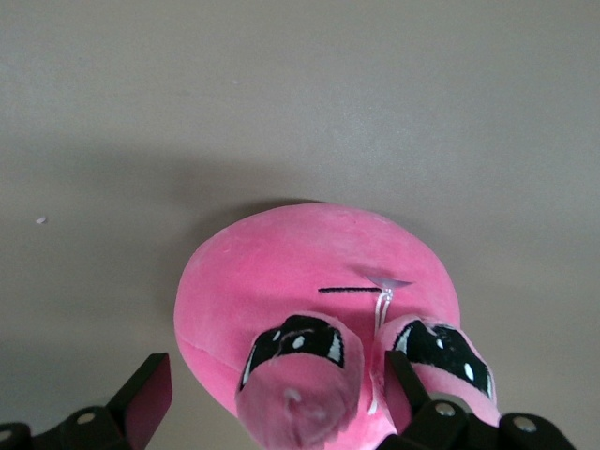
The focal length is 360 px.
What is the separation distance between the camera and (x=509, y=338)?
33.5 cm

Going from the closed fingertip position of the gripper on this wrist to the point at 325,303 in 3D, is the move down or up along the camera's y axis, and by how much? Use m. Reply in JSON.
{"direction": "up", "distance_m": 0.022}

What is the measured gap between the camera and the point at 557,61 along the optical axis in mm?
288

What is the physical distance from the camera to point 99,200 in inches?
11.35

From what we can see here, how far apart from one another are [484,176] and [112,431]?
1.005ft

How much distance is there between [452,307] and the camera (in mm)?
202

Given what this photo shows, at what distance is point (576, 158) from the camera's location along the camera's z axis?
12.02 inches

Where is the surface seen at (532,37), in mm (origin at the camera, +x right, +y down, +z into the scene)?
(182, -149, 284)

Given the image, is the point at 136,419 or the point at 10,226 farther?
the point at 10,226

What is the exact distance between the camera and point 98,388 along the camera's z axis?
0.32m

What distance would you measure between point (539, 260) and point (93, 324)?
395 mm

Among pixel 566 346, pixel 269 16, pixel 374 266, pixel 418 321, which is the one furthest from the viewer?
pixel 566 346

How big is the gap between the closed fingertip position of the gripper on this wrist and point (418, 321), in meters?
0.07

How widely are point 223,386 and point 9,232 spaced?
0.752 ft

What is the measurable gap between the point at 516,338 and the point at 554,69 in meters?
0.24

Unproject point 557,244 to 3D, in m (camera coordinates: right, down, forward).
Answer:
(0.227, 0.016, 0.319)

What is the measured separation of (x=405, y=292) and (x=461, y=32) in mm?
220

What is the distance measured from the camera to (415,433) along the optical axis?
93 millimetres

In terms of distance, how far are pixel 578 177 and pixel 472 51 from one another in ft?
0.47

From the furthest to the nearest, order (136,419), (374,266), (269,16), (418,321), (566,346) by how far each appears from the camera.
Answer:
(566,346)
(269,16)
(374,266)
(418,321)
(136,419)

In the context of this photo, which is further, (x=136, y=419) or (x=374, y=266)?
(x=374, y=266)

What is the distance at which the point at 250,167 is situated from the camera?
11.43 inches

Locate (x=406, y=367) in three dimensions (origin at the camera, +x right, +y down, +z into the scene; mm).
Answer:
(38, 51, 131)

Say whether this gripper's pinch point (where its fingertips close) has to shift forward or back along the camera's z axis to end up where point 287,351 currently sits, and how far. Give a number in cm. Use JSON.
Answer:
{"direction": "back", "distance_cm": 2.5}

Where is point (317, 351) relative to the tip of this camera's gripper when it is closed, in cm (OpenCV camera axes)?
(1.7, -1.2, -2.6)

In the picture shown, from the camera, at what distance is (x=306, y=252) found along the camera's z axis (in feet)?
0.65

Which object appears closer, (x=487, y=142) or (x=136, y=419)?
(x=136, y=419)
